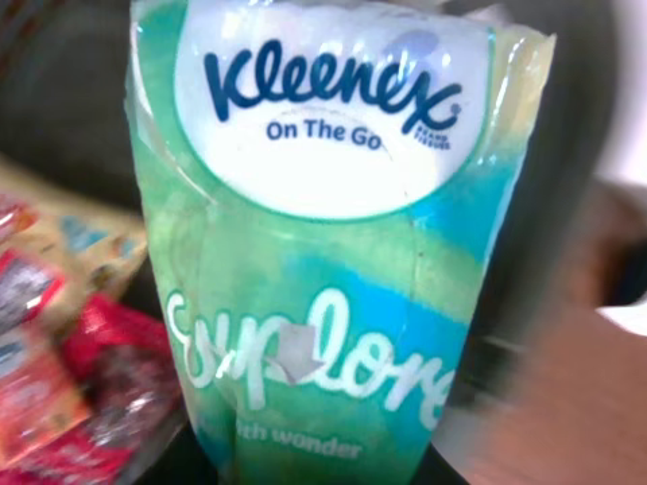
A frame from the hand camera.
depth reading for the spot at (97, 222): 295 millimetres
d(the spot at (569, 159), the spot at (584, 31)): 172 millimetres
camera range gap the spot at (631, 214) over the spot at (584, 31): 179 millimetres
farther item, the spot at (107, 387) vs the spot at (361, 193): the spot at (107, 387)
the spot at (77, 462) depth: 289 millimetres
